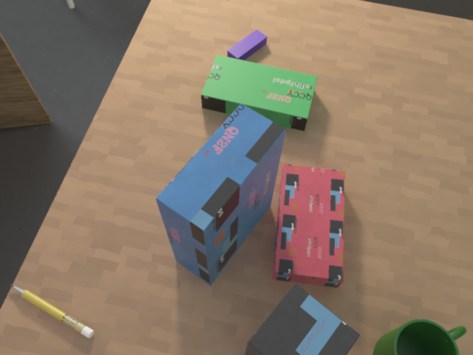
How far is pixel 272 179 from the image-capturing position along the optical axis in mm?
588

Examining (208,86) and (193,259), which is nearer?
(193,259)

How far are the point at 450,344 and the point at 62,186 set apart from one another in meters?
0.58

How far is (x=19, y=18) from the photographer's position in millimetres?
2131

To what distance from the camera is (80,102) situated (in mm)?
1899

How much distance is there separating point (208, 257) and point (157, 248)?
6.03 inches

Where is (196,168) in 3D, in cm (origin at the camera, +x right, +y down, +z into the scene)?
(-4.3, -0.9, 47.8)

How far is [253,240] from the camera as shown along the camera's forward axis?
0.66 meters

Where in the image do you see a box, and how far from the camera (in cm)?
(222, 192), 46.5 cm

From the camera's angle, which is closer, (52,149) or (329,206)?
(329,206)

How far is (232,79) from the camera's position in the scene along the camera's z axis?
75.8 cm

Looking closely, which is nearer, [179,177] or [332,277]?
[179,177]

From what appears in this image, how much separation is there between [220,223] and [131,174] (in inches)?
10.88

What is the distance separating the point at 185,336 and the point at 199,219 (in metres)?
0.23

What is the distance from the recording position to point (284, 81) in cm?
75.8

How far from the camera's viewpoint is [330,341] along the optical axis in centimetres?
40.1

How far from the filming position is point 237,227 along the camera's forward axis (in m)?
0.57

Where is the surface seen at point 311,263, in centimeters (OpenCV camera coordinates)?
(10.2, 11.7, 60.7)
